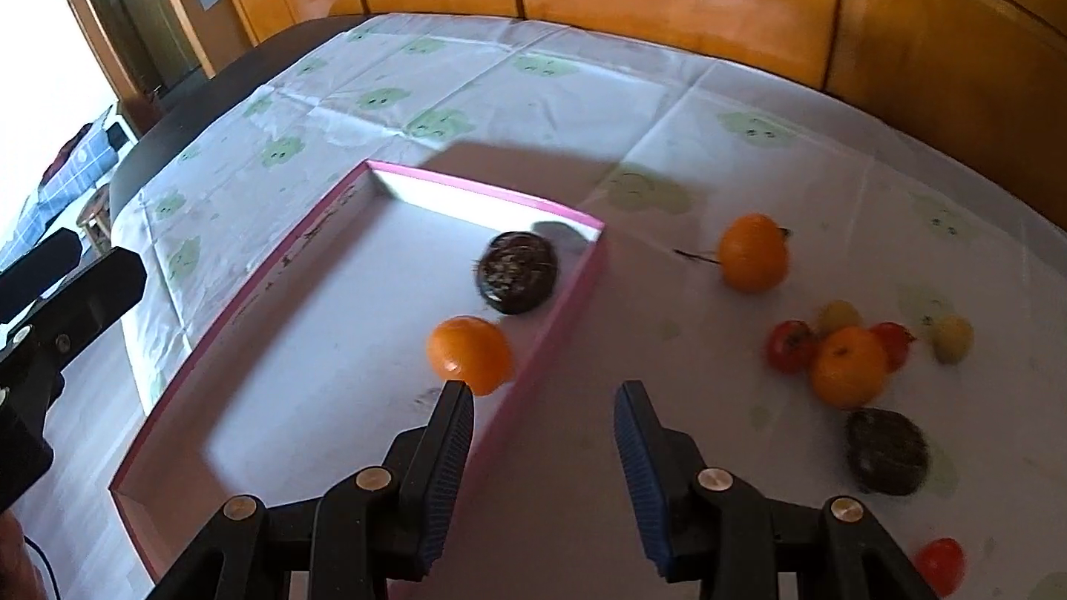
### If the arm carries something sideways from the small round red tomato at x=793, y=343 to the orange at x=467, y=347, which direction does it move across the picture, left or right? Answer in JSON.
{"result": "left"}

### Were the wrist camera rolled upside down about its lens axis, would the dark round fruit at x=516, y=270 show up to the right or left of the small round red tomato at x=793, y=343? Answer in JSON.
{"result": "right"}

